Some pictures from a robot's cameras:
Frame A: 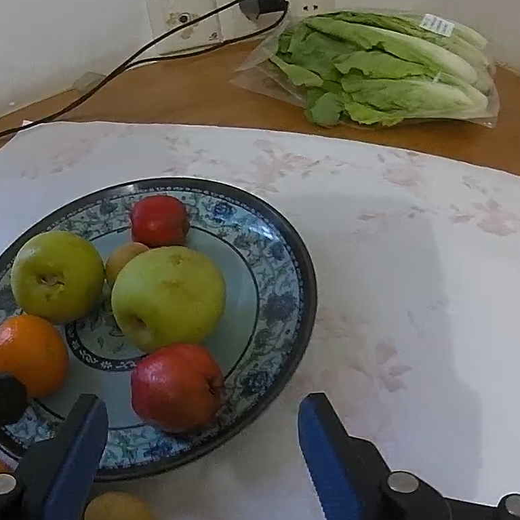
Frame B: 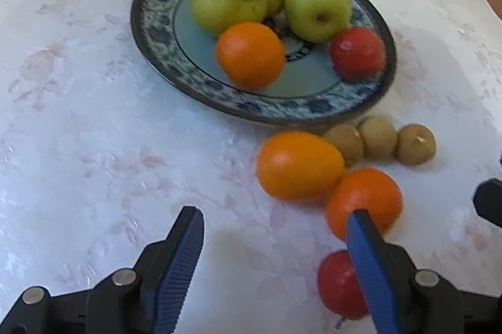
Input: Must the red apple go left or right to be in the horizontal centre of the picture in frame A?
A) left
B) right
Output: B)
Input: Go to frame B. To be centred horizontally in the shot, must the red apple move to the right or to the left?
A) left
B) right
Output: A)
